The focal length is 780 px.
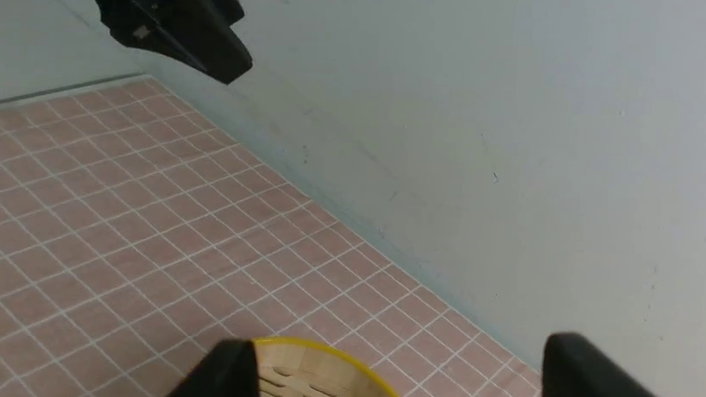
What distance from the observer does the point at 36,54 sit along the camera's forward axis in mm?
1190

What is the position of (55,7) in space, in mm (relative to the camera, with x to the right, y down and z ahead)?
(-504, -325, 1342)

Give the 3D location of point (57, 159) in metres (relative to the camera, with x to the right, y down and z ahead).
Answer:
(-0.370, -0.049, 0.992)

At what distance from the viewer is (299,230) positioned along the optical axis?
1.01 metres

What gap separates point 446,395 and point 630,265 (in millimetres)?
236

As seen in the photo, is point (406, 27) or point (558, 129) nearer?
point (558, 129)

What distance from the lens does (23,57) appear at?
1.18 metres

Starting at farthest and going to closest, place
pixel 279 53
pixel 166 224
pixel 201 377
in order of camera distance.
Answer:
1. pixel 279 53
2. pixel 166 224
3. pixel 201 377

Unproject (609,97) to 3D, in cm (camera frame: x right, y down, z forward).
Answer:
(24.8, -9.8, 75.3)

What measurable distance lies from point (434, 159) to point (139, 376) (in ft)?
1.34

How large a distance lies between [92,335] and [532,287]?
473 mm

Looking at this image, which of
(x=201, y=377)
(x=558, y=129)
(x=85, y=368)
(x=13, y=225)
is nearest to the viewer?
(x=201, y=377)

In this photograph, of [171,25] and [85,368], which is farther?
[85,368]

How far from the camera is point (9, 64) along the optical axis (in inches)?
45.25

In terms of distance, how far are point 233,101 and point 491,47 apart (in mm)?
448

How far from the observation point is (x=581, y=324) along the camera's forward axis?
860 mm

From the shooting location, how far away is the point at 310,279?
93.7 centimetres

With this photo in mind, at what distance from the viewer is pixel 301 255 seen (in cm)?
97.0

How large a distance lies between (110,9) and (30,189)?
1.964 ft

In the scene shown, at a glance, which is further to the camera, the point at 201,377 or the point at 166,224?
the point at 166,224

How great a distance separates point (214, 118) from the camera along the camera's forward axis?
3.865 ft

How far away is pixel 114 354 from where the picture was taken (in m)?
0.76

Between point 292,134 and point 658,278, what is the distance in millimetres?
517
